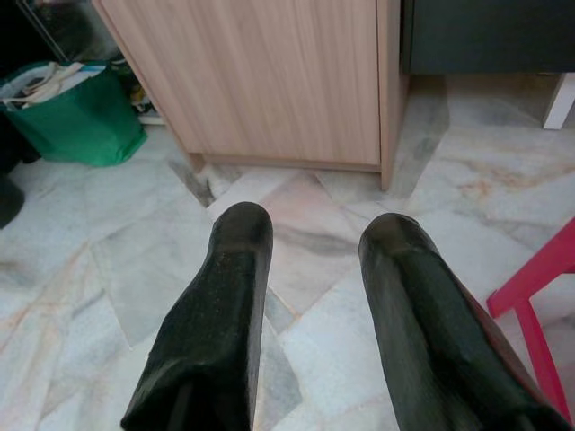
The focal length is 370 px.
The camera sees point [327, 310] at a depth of 30.1 in.
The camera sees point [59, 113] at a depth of 42.3 in.
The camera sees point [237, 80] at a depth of 30.6 in.
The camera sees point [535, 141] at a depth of 36.2 in.
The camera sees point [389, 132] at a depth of 31.3 in.
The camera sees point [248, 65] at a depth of 29.0 in.
